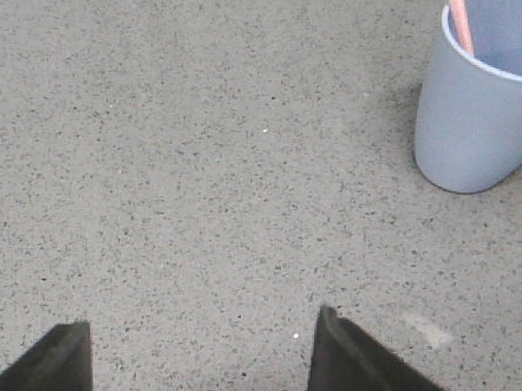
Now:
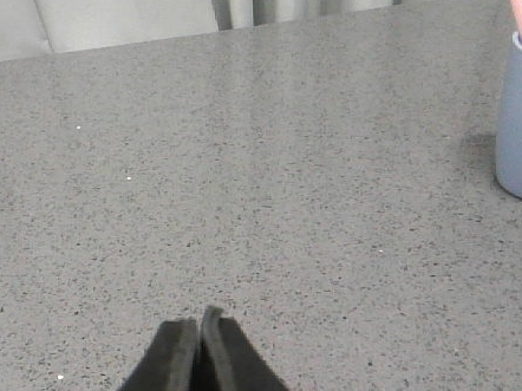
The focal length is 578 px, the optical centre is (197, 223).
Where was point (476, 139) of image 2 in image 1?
[396, 96]
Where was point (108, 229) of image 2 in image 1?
out of view
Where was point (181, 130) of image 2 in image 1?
[53, 91]
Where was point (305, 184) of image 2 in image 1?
[202, 176]
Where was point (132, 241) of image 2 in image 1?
[0, 276]
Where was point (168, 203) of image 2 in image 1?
[41, 213]
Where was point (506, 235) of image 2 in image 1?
[420, 243]
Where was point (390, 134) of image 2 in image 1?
[300, 90]
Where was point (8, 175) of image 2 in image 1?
out of view
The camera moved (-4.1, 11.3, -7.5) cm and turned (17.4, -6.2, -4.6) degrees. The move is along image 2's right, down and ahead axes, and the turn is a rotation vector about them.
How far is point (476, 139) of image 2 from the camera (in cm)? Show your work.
In image 1: (396, 96)
Lens distortion: small
Without the rotation = (396, 96) rotated by (-17.4, 6.2, 4.6) degrees = (468, 291)
Parallax in y = 291 - 139 = 152 px
Pixels from centre = 291 - 223 = 68 px
Depth = (focal length * move down - pixels from centre * move ahead) / parallax = (578 * 11.3 - 68 * (-7.5)) / 152 = (6531.4 - (-510)) / 152 = 7041.4 / 152 = 46.3 cm
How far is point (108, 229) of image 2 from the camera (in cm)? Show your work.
In image 1: out of view, so can't triangulate
Estimated depth ≈ 41.8 cm
